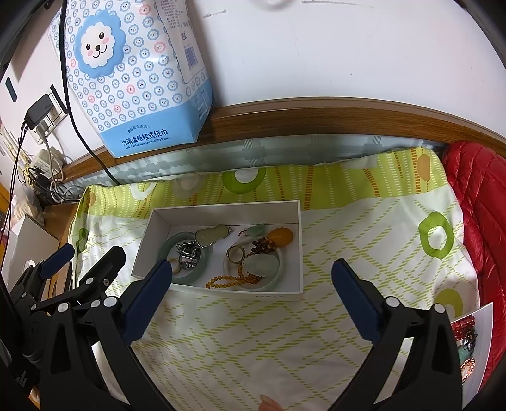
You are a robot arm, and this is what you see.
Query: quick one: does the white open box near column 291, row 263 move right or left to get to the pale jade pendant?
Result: left
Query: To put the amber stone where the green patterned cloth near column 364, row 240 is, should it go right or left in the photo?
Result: right
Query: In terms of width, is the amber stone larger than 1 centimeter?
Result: Yes
